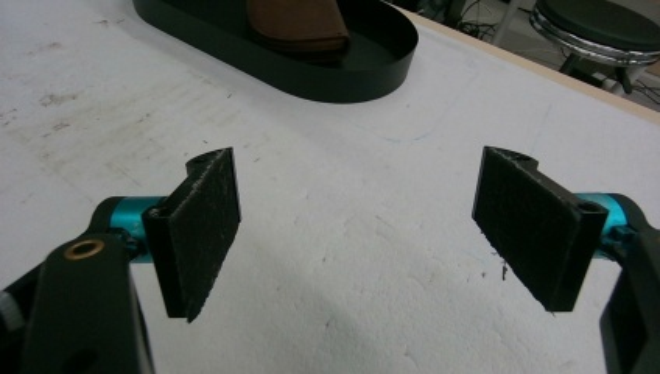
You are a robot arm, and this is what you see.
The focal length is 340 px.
Give the 3D distance separating the black oval tray @ (x=366, y=74) and the spot at pixel (x=411, y=108).
[1] 13.0 inches
[2] 2.0 inches
[3] 3.7 inches
[4] 7.0 inches
2
Next: the spot at pixel (x=607, y=334) or the spot at pixel (x=351, y=285), which is closer to the camera?
[1] the spot at pixel (x=351, y=285)
[2] the spot at pixel (x=607, y=334)
2
The spot at pixel (x=598, y=49) farther than the spot at pixel (x=564, y=298) by?
[1] 27.8 inches
[2] 8.5 inches
[3] 15.3 inches
[4] 4.7 inches
1
Am I right that the spot at pixel (x=411, y=108) is closer to the camera than the spot at pixel (x=217, y=189), or not?
[1] No
[2] Yes
1
